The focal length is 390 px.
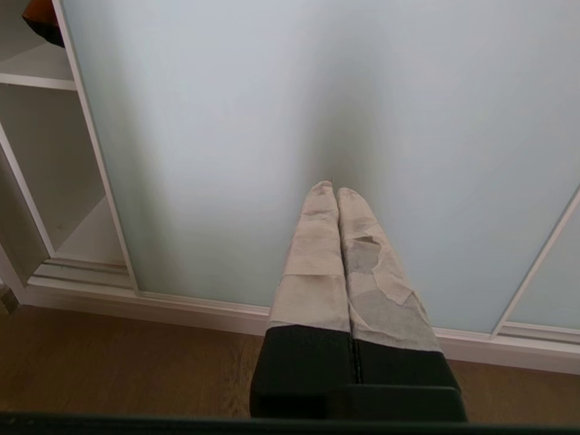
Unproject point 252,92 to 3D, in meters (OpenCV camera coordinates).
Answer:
(-0.057, -0.190, 0.598)

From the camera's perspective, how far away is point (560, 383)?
0.901 m

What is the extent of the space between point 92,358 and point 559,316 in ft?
3.428

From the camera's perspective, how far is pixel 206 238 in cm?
80.1

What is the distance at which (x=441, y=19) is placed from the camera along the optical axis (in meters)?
0.504

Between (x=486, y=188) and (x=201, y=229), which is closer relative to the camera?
(x=486, y=188)

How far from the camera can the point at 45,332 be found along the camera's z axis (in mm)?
926

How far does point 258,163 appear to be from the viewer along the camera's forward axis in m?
0.674

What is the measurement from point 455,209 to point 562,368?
0.574m

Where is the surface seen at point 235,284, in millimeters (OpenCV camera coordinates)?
(-121, 151, 881)

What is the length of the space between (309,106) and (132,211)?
0.420 meters

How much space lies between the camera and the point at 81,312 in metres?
0.979

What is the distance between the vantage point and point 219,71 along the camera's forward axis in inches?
23.02

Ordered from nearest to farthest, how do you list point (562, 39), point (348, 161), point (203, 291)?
point (562, 39) < point (348, 161) < point (203, 291)

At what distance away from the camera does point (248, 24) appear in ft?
1.769

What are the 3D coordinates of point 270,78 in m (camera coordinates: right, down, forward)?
(-0.029, -0.206, 0.581)

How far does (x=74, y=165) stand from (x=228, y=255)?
553mm

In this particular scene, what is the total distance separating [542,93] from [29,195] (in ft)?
3.409

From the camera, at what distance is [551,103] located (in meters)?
0.552

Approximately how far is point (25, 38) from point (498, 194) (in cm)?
98.5

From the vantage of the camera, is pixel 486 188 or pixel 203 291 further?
pixel 203 291

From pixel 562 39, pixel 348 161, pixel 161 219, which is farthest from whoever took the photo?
pixel 161 219

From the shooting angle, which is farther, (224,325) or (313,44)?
(224,325)
